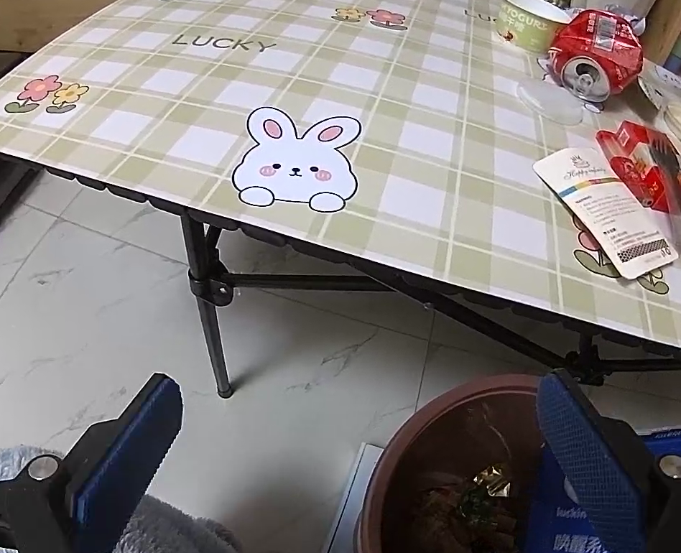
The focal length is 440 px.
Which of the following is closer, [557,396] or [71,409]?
[557,396]

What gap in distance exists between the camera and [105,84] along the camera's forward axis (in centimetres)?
28.6

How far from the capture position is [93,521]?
0.06m

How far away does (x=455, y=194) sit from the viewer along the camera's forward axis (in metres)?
0.25

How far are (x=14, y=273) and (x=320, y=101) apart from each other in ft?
2.56

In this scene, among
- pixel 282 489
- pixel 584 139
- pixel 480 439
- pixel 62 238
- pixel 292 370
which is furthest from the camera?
pixel 62 238

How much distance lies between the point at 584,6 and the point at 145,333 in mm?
934

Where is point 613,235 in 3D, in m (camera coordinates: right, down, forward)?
(0.168, -0.023, 0.235)

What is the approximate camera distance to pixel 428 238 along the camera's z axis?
23.0 cm

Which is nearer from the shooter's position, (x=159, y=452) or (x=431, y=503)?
(x=159, y=452)

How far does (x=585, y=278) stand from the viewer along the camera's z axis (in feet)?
0.75

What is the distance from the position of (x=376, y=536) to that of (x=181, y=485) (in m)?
0.41

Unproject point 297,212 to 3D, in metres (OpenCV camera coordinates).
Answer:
(-0.023, -0.034, 0.231)

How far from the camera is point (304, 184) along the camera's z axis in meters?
0.24

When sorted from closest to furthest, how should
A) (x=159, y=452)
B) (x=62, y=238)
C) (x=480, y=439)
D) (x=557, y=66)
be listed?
(x=159, y=452) → (x=557, y=66) → (x=480, y=439) → (x=62, y=238)

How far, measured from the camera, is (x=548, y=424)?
100mm

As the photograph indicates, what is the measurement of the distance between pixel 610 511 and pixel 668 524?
1.6 centimetres

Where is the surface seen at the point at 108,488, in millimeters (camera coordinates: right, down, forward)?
(-44, 40, 68)

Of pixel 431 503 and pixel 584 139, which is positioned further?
pixel 431 503

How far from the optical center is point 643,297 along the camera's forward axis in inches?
8.86

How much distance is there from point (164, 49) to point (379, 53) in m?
0.19

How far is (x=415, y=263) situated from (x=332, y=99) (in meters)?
0.15

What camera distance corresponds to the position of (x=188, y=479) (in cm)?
57.6
